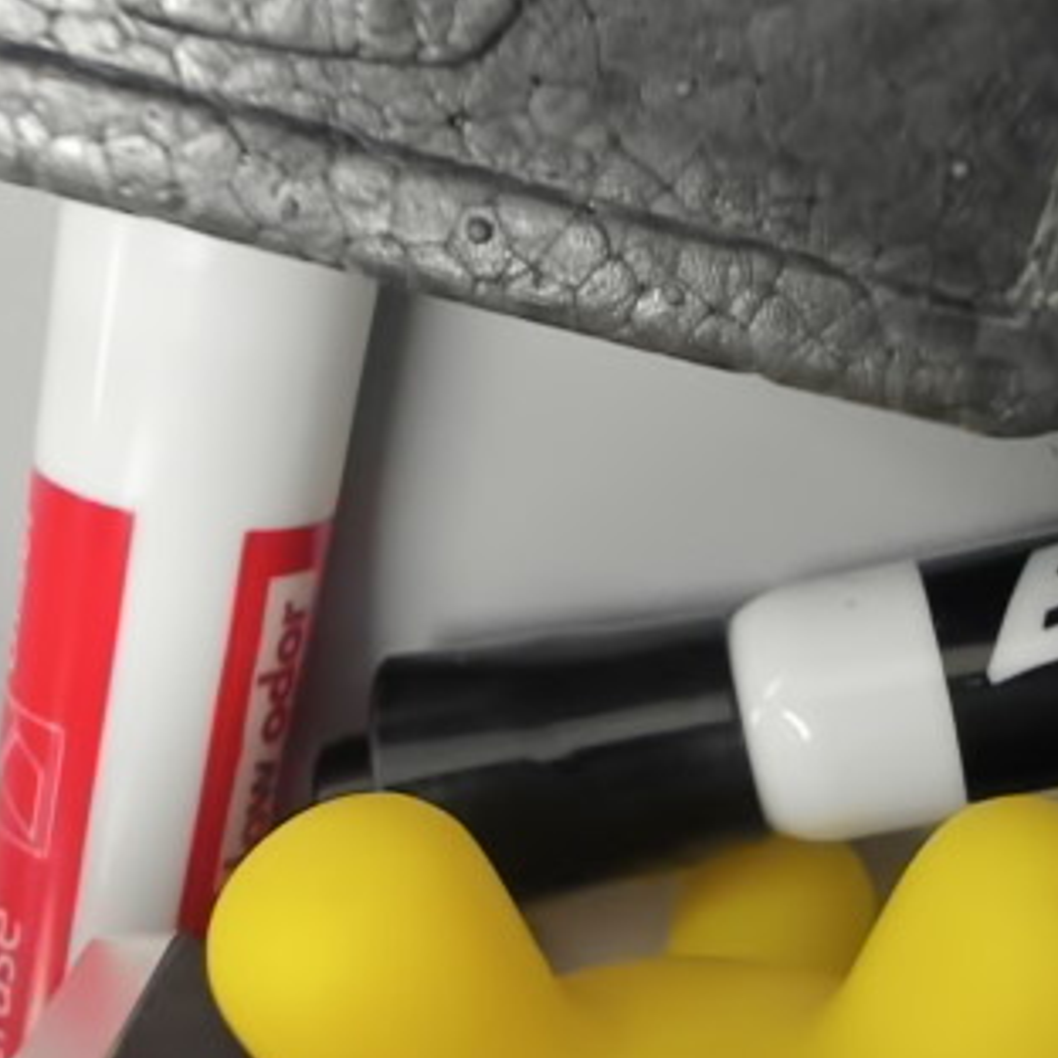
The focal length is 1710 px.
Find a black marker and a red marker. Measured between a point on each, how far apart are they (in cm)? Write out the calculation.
Black marker: pixel (859, 703), depth ≈ 10.4 cm
Red marker: pixel (201, 371), depth ≈ 9.7 cm
Gap across the image ≈ 4.3 cm
Depth gap = 10.4 - 9.7 = 0.7 cm
Distance = sqrt(gap across the image^2 + depth gap^2) = sqrt(4.3^2 + 0.7^2) = 4.4 cm
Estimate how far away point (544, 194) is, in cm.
8.7
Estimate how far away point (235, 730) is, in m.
0.106
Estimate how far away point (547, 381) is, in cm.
11.3
